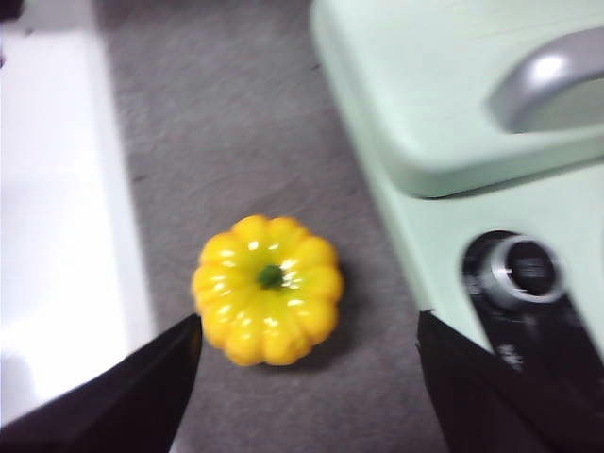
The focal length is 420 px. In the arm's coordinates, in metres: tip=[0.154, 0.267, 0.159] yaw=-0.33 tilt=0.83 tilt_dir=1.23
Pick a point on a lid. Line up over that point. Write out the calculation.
Lid: at (481, 92)
Going straight down, the gripper lands at: (306, 381)
Offset right in the image ≈ 0.086 m
Offset up in the image ≈ 0.129 m
Image right, in the arm's axes = (cos(yaw), sin(yaw)) = (cos(-0.33), sin(-0.33)) = (0.946, -0.324)
Image up, in the arm's axes = (-sin(yaw), cos(yaw)) = (0.324, 0.946)
Move = offset right × image right + offset up × image up = 0.086 × (0.946, -0.324) + 0.129 × (0.324, 0.946) = (0.123, 0.094) m
New position = tip + move = (0.154, 0.267) + (0.123, 0.094) = (0.277, 0.361) m
Length of the move = √(0.123² + 0.094²) = 0.155 m
Lined up already (within 0.02 m)? 0.155 ≥ 0.02, so no
